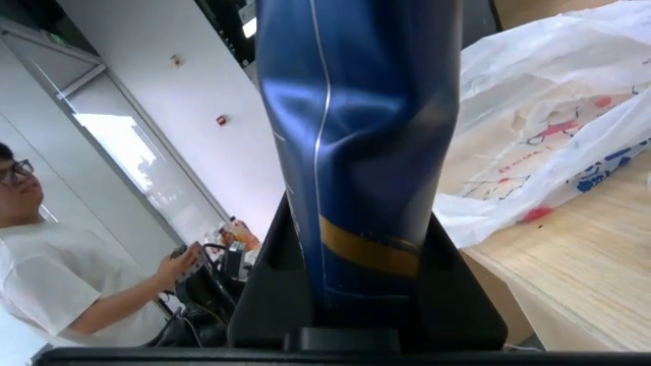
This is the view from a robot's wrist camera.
Give me the range from the camera to point (x=466, y=142).
(1) 51 centimetres
(2) 28 centimetres
=> (1) 51 centimetres
What's the depth to point (x=593, y=168)?
(1) 4 centimetres
(2) 7 centimetres
(3) 29 centimetres
(4) 14 centimetres
=> (3) 29 centimetres
I want to know how far point (x=593, y=168) is from point (x=629, y=218).
(1) 5 centimetres
(2) 9 centimetres
=> (1) 5 centimetres
